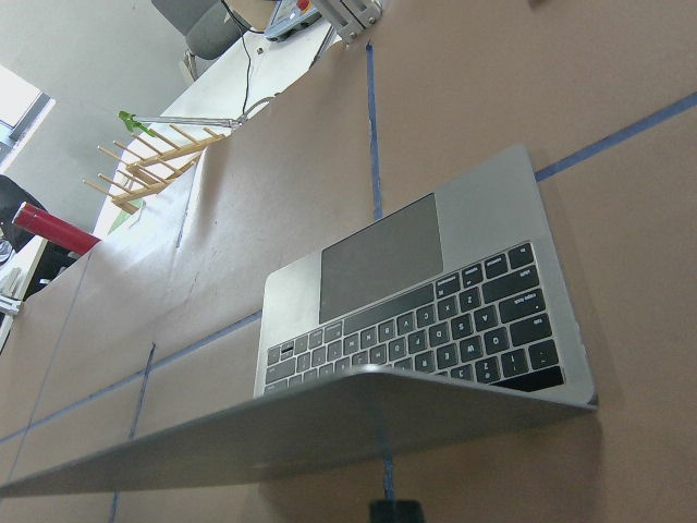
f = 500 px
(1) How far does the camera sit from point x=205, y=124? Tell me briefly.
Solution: About 1198 mm.
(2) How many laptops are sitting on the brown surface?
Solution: Just one
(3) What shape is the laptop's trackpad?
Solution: Rectangular
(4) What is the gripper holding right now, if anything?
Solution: Nothing
